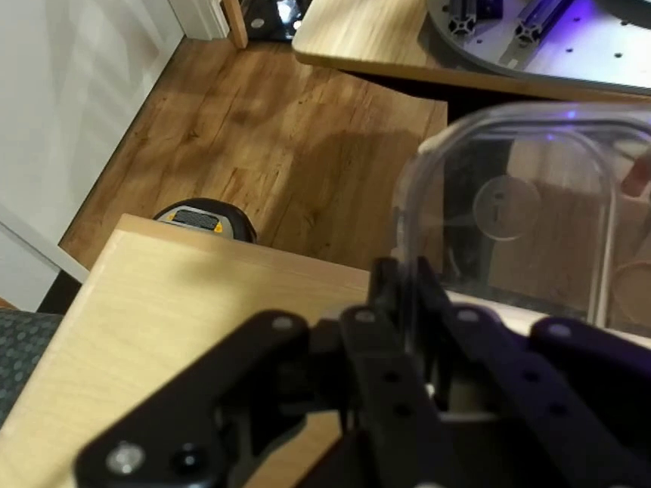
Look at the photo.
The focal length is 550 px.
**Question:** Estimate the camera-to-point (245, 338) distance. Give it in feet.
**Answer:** Point (245, 338) sits about 0.4ft away.

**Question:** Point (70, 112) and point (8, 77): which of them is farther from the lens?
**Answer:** Point (70, 112) is more distant.

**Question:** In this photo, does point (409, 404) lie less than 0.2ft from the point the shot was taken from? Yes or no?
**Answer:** No

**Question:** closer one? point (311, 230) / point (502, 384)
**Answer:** It's point (502, 384).

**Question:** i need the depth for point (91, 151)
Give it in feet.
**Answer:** Maybe 5.2ft.

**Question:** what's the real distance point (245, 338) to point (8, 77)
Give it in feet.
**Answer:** roughly 4.7ft

